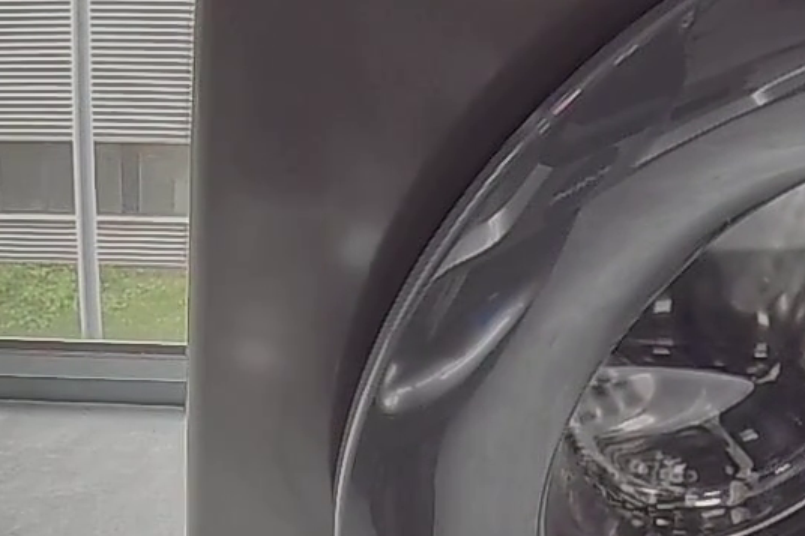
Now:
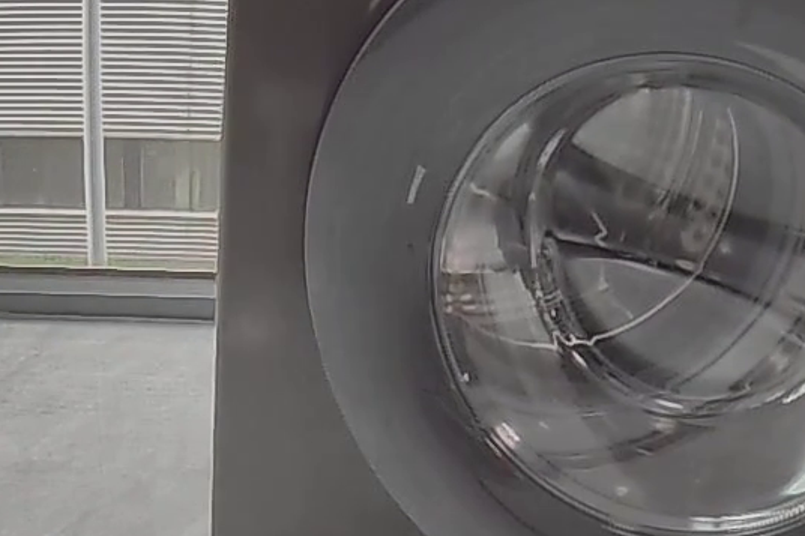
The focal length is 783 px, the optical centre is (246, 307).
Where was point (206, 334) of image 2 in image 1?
[183, 412]
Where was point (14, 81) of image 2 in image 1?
out of view
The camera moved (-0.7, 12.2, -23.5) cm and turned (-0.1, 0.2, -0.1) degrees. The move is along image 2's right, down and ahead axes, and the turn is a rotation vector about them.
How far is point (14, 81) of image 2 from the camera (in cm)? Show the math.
Match in image 1: out of view, so can't triangulate
Estimated depth ≈ 123.8 cm
